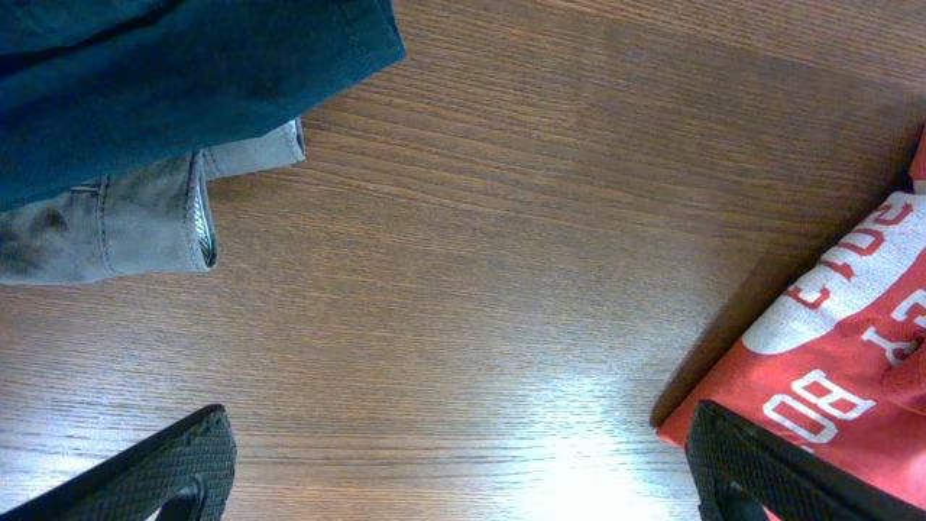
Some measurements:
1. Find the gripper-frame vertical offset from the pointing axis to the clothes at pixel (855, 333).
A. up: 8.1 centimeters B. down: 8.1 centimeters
B
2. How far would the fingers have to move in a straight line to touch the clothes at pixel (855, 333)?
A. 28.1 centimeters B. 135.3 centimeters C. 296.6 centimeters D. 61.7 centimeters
A
